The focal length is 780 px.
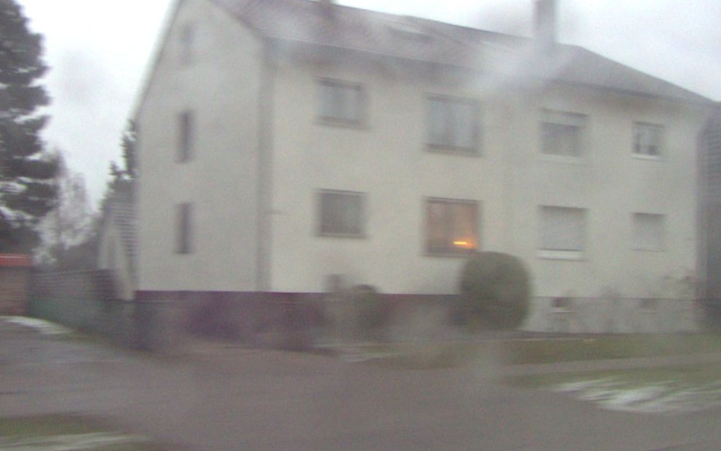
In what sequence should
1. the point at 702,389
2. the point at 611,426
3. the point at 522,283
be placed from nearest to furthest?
the point at 611,426 < the point at 702,389 < the point at 522,283

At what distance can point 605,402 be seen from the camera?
35.7 ft

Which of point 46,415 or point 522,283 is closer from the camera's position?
point 46,415

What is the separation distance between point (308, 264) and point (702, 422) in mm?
11711

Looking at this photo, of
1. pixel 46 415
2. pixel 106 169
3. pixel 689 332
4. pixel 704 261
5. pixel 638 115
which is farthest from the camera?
pixel 106 169

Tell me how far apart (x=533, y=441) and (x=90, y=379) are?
645 cm

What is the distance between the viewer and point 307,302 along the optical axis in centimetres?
1990

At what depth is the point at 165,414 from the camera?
8.41 m

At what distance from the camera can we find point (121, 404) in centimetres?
882

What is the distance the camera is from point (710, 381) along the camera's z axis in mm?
11787

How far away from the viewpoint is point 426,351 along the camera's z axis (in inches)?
640

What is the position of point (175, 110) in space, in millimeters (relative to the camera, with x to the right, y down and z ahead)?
(-5856, -3522, 24471)

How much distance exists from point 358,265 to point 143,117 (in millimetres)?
11156

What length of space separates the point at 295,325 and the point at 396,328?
2755 millimetres

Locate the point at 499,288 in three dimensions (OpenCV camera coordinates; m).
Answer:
(3.44, 1.56, 20.63)

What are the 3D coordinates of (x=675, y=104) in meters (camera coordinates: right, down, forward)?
(9.95, -3.68, 27.66)

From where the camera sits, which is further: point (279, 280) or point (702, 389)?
point (279, 280)

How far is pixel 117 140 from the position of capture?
183ft

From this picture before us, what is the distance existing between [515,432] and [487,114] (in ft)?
52.7

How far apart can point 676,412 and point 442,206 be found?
12627 mm

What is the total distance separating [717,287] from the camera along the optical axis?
3097 centimetres

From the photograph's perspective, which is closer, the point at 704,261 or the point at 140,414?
the point at 140,414

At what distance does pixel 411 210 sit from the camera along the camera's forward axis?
21.8 m
